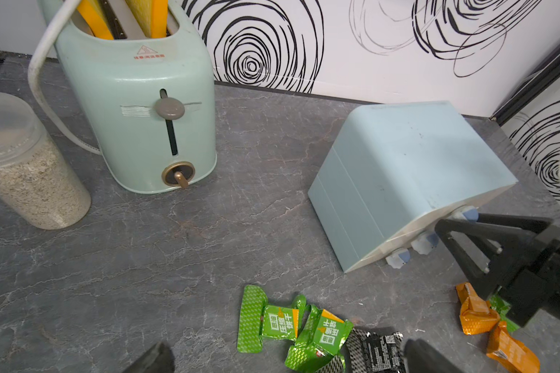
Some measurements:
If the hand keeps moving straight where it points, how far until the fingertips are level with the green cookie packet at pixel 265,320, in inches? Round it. Roughly 5 inches.
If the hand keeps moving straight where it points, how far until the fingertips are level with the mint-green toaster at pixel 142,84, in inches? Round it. Roughly 7 inches.
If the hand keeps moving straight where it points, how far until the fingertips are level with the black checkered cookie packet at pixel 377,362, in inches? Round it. Roughly 5 inches.
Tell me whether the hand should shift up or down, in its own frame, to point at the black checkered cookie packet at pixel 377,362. For pointing at the black checkered cookie packet at pixel 377,362, the required vertical shift in the gripper frame is down.
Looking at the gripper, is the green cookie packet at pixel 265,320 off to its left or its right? It's left for the green cookie packet at pixel 265,320.
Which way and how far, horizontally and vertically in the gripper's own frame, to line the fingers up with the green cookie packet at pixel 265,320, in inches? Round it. To center the green cookie packet at pixel 265,320 on the tool axis, the gripper moves 1 inch left and 5 inches down.
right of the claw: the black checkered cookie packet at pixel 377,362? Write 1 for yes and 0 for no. 1
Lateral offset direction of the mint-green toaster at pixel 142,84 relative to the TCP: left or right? Left, no doubt.
